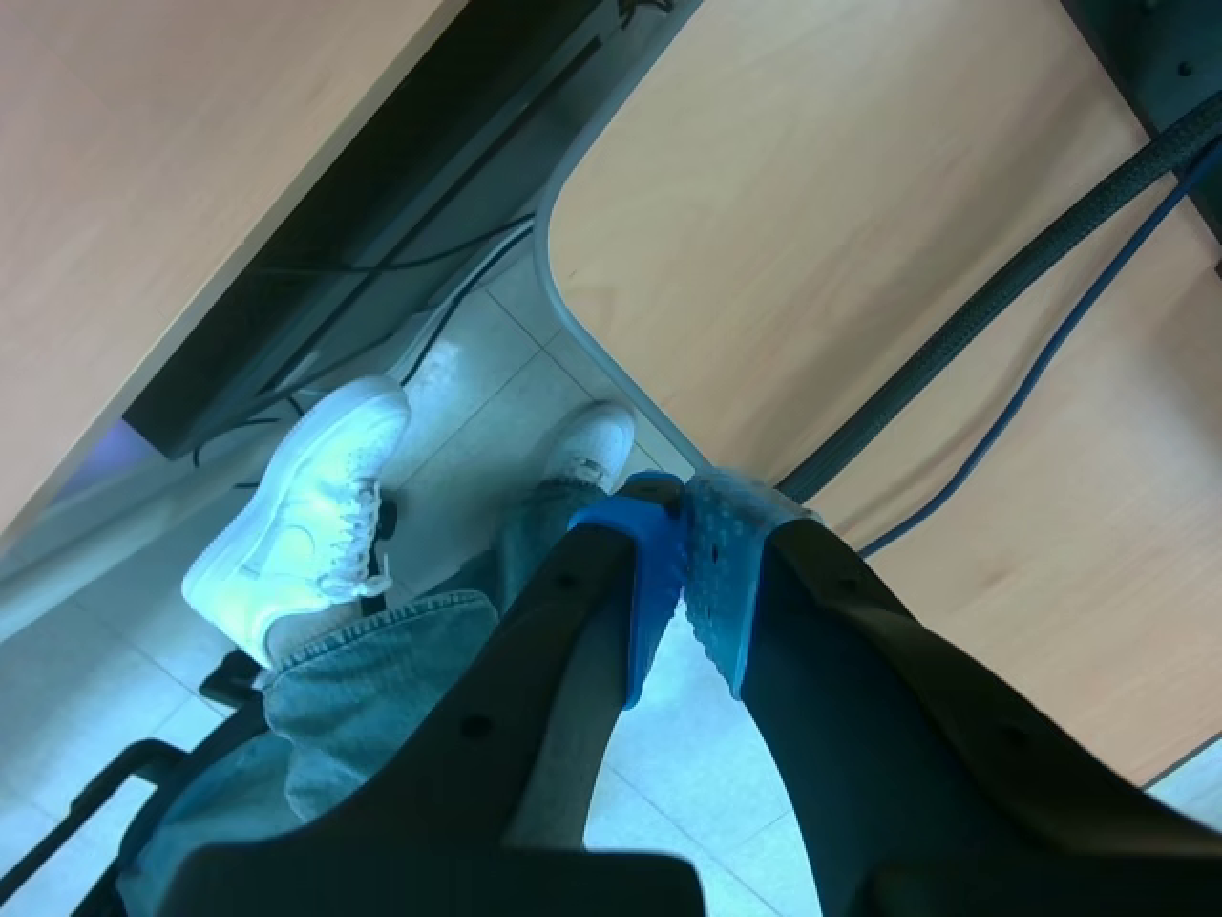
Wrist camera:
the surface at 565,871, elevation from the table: 32 cm
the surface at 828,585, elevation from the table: 27 cm
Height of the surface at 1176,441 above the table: 0 cm
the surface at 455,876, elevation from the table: 32 cm
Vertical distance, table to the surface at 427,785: 31 cm
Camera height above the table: 36 cm
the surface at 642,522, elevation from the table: 26 cm
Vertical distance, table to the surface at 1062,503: 0 cm
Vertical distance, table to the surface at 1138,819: 31 cm
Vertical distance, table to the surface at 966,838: 31 cm
